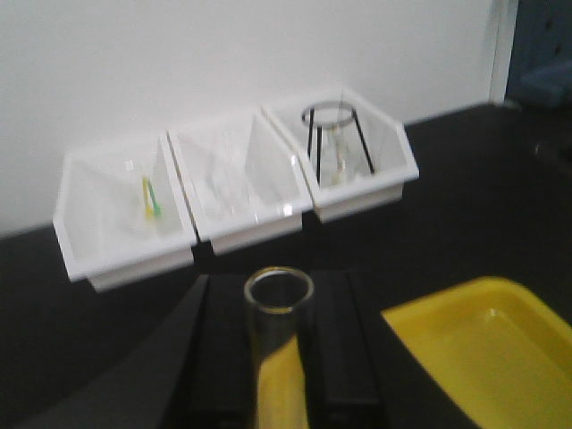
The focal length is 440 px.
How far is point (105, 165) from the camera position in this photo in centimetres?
69.5

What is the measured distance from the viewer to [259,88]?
0.722 m

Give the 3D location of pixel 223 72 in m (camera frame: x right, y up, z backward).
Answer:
(-0.085, 0.196, -0.689)

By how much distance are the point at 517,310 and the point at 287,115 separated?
44.6 centimetres

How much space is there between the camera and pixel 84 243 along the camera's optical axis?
0.576 m

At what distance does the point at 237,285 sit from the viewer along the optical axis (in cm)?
10.6

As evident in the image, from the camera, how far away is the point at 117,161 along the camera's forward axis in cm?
69.7

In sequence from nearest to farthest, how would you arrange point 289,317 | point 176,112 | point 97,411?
point 97,411, point 289,317, point 176,112

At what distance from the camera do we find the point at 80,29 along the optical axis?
1.952 feet

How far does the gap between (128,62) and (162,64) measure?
47mm

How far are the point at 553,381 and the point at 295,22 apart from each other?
566 millimetres

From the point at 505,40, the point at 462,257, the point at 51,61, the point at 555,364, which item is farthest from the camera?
the point at 505,40

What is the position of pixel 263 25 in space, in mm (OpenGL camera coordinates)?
(-23, 262, -670)

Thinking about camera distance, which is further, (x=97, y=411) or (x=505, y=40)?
(x=505, y=40)

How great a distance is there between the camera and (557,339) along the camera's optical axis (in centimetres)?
41.4

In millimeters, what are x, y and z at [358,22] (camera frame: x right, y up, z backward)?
(131, 284, -718)

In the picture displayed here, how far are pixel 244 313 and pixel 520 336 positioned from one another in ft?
1.462

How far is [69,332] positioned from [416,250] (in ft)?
1.446

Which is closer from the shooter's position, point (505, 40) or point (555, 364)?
point (555, 364)

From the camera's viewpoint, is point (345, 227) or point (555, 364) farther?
point (345, 227)

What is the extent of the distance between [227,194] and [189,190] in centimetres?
16.1

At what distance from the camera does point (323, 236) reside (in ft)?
2.011

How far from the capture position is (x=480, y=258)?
54.4cm
